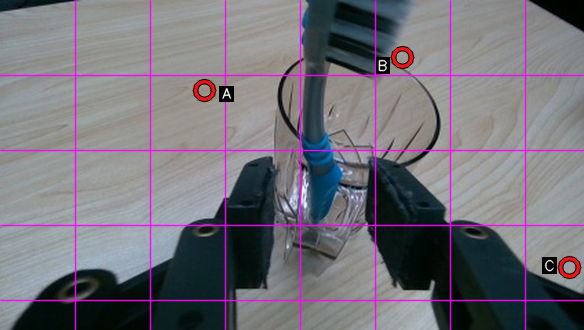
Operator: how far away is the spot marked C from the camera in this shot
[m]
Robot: 0.216 meters
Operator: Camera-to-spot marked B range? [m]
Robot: 0.336 meters
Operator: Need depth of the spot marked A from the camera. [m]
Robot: 0.271 meters
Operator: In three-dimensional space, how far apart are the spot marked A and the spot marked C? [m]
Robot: 0.320 meters
